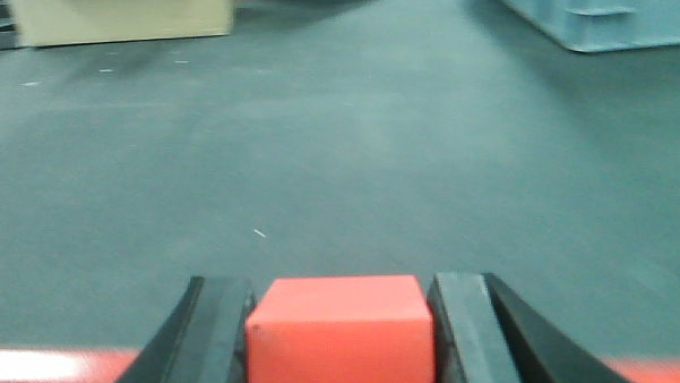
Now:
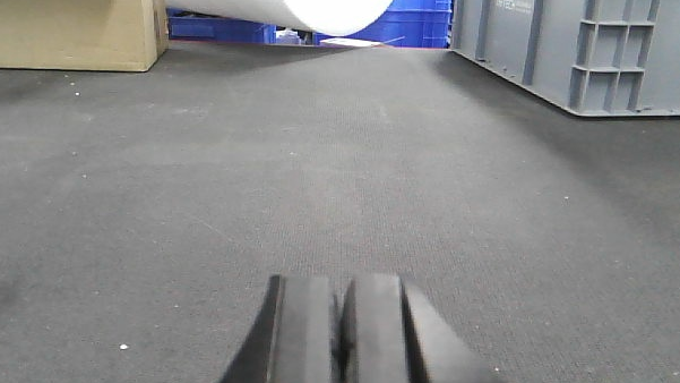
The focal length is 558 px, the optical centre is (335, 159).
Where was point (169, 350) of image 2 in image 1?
[283, 235]
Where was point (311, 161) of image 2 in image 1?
[360, 108]
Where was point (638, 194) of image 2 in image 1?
[602, 119]
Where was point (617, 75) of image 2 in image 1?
[607, 16]
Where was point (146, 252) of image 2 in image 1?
[258, 180]
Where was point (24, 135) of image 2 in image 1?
[155, 101]
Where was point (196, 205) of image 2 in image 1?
[284, 148]
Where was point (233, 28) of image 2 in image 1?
out of view
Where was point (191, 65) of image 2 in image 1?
[260, 24]
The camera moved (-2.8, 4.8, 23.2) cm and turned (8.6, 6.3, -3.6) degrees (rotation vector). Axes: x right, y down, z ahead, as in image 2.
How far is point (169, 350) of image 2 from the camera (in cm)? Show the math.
Same point in image 1: (283, 235)
Lens distortion: small
Corrected for the turn = (283, 235) rotated by (-8.6, -6.3, 3.6) degrees = (210, 319)
Parallax in x = 210 − 169 = 41 px
Pixels from centre = 210 − 335 = -125 px
Depth = (focal length × move right − pixels from centre × move ahead) / parallax = (558 × (-2.8) − (-125) × 23.2) / 41 = (-1562.4 − (-2900)) / 41 = 1337.6 / 41 = 32.6 cm
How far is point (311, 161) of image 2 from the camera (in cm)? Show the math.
Same point in image 1: (360, 108)
Lens distortion: small
Corrected for the turn = (360, 108) rotated by (-8.6, -6.3, 3.6) degrees = (299, 192)
Parallax in y = 192 − 161 = 31 px
Pixels from centre = 192 − 159 = 33 px
Depth = (focal length × move down − pixels from centre × move ahead) / parallax = (558 × 4.8 − 33 × 23.2) / 31 = (2678.4 − 765.6) / 31 = 1912.8 / 31 = 61.7 cm
